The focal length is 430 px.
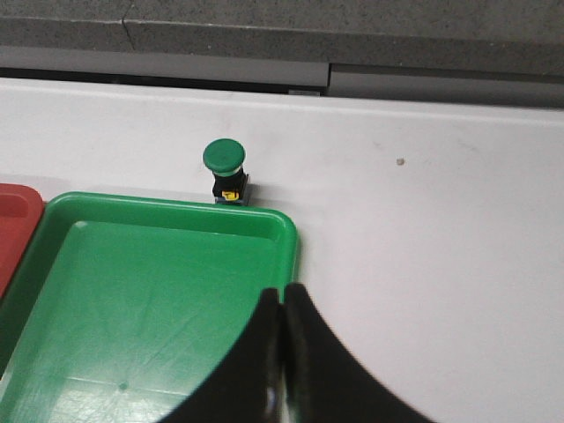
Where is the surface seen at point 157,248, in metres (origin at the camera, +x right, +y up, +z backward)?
(-0.119, -0.045, -0.423)

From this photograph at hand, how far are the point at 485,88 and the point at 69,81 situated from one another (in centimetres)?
50.9

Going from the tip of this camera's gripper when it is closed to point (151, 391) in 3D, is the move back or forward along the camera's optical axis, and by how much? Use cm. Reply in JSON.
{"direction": "forward", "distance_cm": 23.5}

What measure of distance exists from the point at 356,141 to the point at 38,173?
0.355 meters

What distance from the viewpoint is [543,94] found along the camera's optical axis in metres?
0.491

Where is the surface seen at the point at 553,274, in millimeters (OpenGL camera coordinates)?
(247, -66, -395)

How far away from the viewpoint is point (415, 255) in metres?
0.410

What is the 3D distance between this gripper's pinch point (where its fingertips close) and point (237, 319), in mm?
277

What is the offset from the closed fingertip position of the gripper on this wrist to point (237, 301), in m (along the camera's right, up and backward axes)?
(-0.041, -0.058, -0.274)

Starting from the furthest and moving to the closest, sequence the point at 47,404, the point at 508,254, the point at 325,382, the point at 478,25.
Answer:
1. the point at 478,25
2. the point at 508,254
3. the point at 47,404
4. the point at 325,382

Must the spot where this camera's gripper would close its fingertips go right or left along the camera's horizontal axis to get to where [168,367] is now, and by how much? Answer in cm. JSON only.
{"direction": "left", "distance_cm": 9.4}

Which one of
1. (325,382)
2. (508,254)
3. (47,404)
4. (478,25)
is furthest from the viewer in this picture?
(478,25)

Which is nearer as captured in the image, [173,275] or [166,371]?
[166,371]

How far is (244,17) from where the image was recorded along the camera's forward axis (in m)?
0.463

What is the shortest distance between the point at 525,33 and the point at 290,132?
254 mm

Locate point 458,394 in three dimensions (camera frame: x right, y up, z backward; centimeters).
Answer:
(14.1, -15.2, -34.4)

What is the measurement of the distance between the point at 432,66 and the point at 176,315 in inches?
14.16

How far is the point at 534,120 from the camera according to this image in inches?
19.43

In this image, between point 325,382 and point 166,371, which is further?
point 166,371

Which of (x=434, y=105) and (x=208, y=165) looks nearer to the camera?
(x=208, y=165)

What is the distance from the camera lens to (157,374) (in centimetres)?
35.9

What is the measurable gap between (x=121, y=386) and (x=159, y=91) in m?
0.347

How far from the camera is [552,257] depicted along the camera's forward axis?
0.404 metres

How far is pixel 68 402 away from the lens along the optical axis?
350mm

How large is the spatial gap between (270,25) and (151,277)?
0.282 meters

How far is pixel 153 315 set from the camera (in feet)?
1.269

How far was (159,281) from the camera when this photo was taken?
0.404 metres
